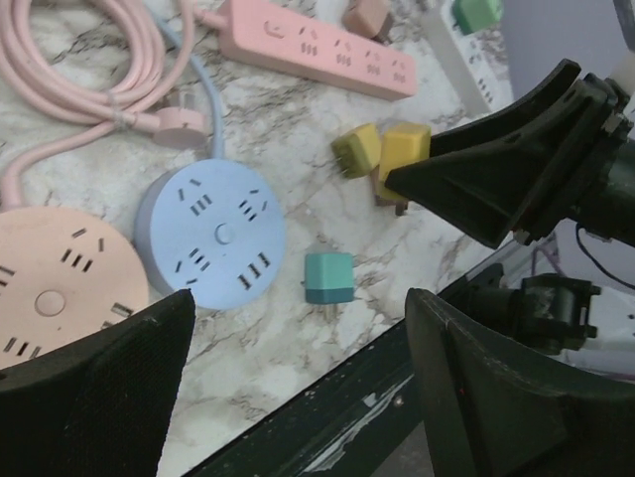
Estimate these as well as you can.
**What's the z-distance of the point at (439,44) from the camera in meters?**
0.541

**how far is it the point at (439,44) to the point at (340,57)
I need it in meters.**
0.210

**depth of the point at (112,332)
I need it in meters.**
0.102

